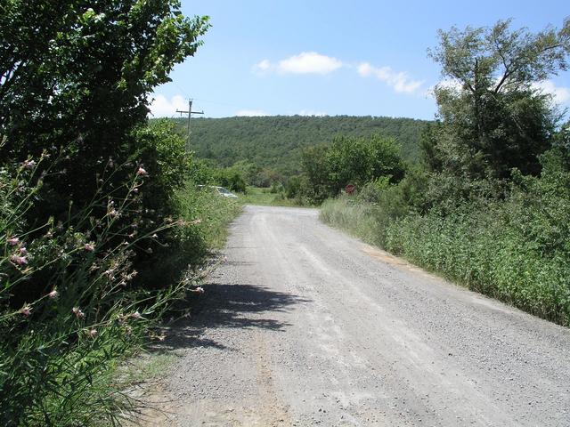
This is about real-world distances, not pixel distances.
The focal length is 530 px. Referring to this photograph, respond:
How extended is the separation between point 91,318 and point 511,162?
16718 millimetres

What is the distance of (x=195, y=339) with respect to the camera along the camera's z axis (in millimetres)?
6445

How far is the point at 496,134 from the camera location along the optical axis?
18016 millimetres

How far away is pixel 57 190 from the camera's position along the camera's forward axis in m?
6.91

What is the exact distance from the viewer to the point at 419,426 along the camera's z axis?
428cm

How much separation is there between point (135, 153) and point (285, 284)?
4.61 metres

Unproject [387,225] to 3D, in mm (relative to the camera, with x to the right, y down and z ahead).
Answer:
(3778, 442, 19438)

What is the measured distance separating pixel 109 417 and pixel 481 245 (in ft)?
31.5

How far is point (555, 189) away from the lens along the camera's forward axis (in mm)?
11531

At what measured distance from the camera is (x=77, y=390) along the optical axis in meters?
3.41

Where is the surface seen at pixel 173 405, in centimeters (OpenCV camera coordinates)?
(-94, 162, 447)

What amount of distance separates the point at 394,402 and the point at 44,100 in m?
5.66

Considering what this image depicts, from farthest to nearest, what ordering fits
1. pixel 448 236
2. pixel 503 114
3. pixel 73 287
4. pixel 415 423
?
pixel 503 114
pixel 448 236
pixel 415 423
pixel 73 287

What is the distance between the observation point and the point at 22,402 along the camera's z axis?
2924 millimetres

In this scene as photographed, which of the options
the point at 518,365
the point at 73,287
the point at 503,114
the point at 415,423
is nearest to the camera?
the point at 73,287

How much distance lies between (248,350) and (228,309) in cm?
224

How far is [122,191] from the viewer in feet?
22.8

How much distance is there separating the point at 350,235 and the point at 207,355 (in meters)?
17.9

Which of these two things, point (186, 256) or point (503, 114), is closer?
point (186, 256)

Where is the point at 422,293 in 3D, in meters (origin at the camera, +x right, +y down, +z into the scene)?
(2.74, 1.59, 10.55)

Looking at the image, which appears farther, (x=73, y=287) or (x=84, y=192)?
(x=84, y=192)

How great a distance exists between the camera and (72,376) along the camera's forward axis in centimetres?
320
